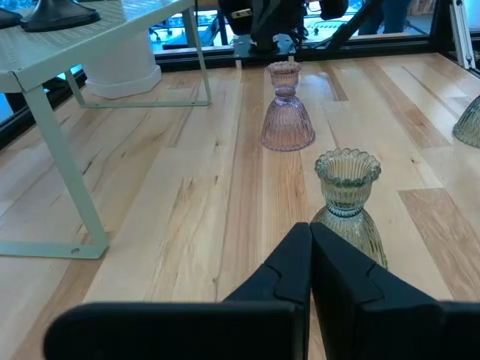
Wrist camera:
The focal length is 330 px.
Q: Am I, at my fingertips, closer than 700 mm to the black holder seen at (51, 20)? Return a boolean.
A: true
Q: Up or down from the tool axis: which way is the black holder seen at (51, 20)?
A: up
